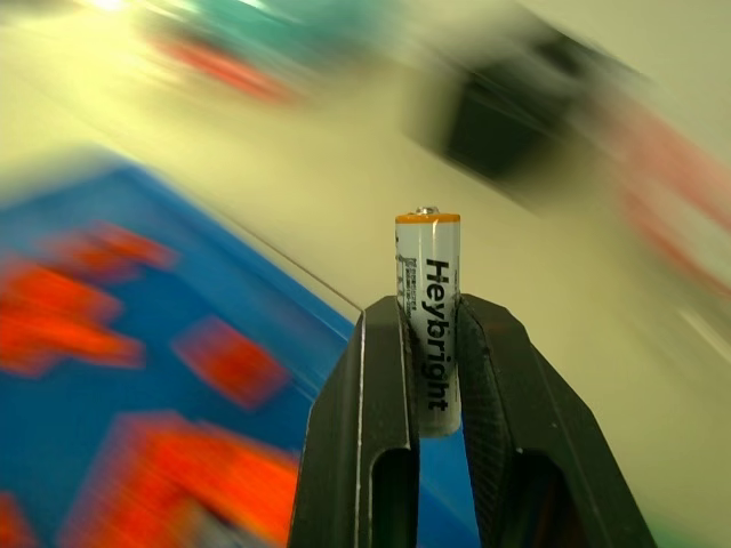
(1) Give a pixel on a silver battery, and its distance along the optical axis in millimetres.
Solution: <428, 331>, 88 mm
